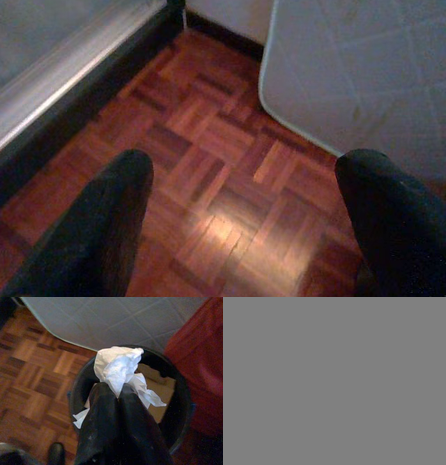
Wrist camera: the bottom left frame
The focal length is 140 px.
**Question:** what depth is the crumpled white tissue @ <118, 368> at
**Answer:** Around 7.9 centimetres.

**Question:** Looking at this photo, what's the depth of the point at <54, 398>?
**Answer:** The depth is 65.2 centimetres.

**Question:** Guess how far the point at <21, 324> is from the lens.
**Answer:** Roughly 82.7 centimetres from the viewpoint.

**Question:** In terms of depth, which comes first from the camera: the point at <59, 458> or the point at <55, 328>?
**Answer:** The closer one is the point at <59, 458>.

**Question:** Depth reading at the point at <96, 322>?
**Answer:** Its depth is about 47.9 centimetres.

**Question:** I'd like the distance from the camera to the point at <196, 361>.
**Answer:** 24.7 centimetres from the camera.

